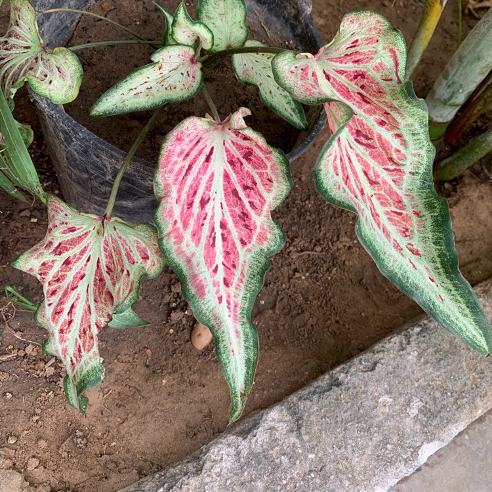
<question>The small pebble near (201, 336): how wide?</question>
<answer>1.6 cm</answer>
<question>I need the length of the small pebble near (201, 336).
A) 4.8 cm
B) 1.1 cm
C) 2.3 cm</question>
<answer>C</answer>
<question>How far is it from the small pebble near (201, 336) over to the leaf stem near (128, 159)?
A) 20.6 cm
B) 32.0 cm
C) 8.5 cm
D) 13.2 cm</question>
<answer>A</answer>
